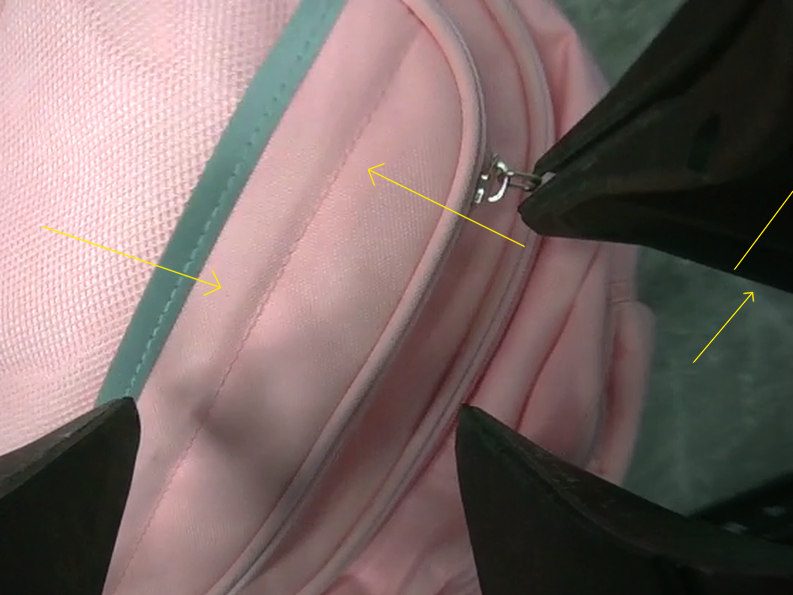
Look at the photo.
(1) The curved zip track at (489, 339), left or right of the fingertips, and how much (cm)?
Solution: 5.8 cm to the right
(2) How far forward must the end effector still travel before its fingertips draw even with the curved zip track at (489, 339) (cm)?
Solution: ~4.2 cm
